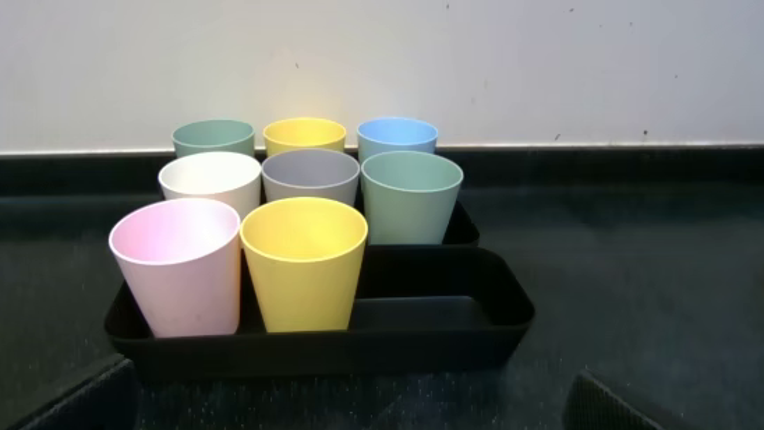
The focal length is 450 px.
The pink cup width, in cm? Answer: Maybe 6.3 centimeters.
